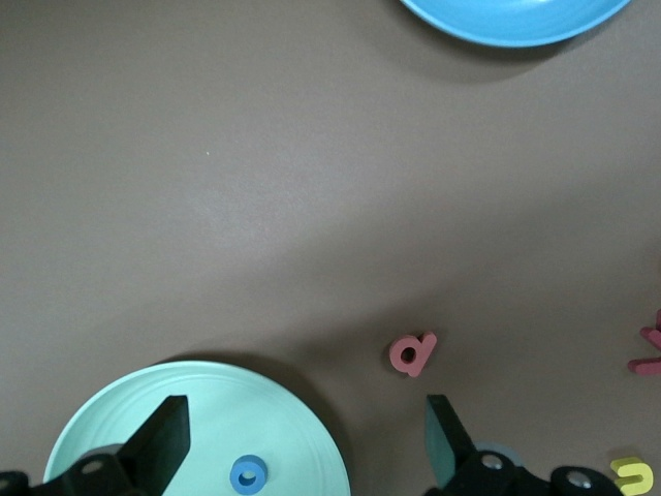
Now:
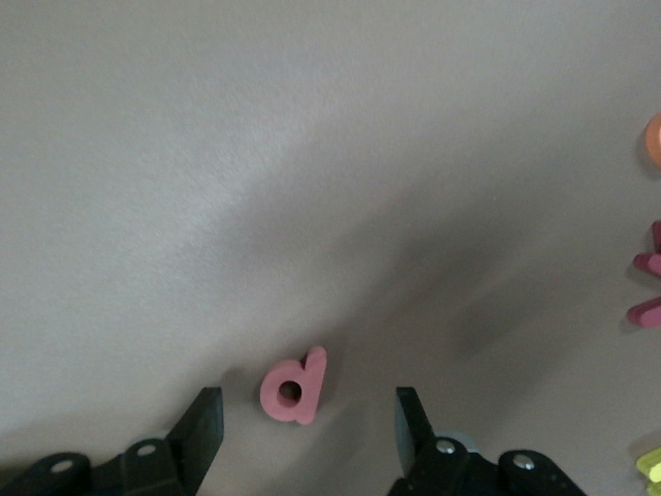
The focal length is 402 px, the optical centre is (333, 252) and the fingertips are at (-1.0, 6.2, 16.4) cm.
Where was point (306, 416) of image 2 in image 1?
[414, 372]
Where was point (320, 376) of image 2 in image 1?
[430, 350]
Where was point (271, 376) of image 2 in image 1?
[400, 342]
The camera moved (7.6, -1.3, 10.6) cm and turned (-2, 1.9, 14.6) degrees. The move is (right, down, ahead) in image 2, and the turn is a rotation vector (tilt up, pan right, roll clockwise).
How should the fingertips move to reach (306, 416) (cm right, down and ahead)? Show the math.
Same point in image 1: (414, 372)
Lens distortion: small
With the camera's turn undone = (414, 372) rotated by (2, -1.9, -14.6) degrees = (425, 334)
Parallax in x = 425 - 306 = 119 px
Pixels from centre = 425 - 333 = 92 px
Depth = (focal length × move right - pixels from centre × move ahead) / parallax = (402 × 7.6 - 92 × 10.6) / 119 = (3055.2 - 975.2) / 119 = 2080 / 119 = 17.5 cm
Right of the camera = (x - centre x) × depth / focal length = (306 - 333) × 17.5 / 402 = -1.2 cm
Down from the camera = (y - centre y) × depth / focal length = (416 - 252) × 17.5 / 402 = 7.1 cm
Offset = (right, down, depth) - fingertips = (-1.2, 7.1, 17.5) - (-1.0, 6.2, 16.4) = (-0.2, 0.9, 1.1) cm
Is that point where the fingertips would close? maybe
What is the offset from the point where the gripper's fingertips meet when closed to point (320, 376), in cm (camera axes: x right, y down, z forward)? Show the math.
Same point in image 1: (430, 350)
Lens distortion: small
With the camera's turn undone = (430, 350) rotated by (2, -1.9, -14.6) degrees = (435, 309)
Parallax in x = 435 - 320 = 115 px
Pixels from centre = 435 - 333 = 102 px
Depth = (focal length × move right - pixels from centre × move ahead) / parallax = (402 × 7.6 - 102 × 10.6) / 115 = (3055.2 - 1081.2) / 115 = 1974 / 115 = 17.2 cm
Right of the camera = (x - centre x) × depth / focal length = (320 - 333) × 17.2 / 402 = -0.6 cm
Down from the camera = (y - centre y) × depth / focal length = (376 - 252) × 17.2 / 402 = 5.3 cm
Offset = (right, down, depth) - fingertips = (-0.6, 5.3, 17.2) - (-1.0, 6.2, 16.4) = (0.4, -0.9, 0.8) cm
Is that point where the fingertips would close? maybe
